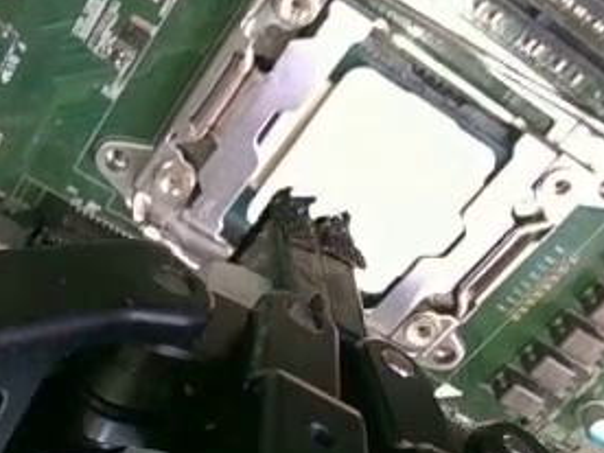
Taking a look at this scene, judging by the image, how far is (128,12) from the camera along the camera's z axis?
177 mm

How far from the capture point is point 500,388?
222mm

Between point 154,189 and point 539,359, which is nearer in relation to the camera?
point 154,189

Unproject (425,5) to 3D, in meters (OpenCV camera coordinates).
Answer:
(0.024, -0.043, 0.176)

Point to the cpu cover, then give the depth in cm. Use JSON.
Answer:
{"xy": [530, 202], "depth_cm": 19.7}

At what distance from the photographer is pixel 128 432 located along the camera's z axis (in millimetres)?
105

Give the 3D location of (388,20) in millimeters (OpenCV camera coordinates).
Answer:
(17, -40, 176)

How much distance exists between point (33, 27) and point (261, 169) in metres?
0.055

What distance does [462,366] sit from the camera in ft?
0.725

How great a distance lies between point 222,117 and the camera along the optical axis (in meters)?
0.182

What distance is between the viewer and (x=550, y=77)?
18.5 centimetres

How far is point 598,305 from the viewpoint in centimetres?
20.8

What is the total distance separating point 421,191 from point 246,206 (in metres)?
0.038

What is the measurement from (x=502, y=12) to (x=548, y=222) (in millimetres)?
48

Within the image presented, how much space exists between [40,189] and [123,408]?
0.103 meters

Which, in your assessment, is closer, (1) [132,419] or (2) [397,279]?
(1) [132,419]

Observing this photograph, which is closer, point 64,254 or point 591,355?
point 64,254

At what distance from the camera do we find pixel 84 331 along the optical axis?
0.307 ft
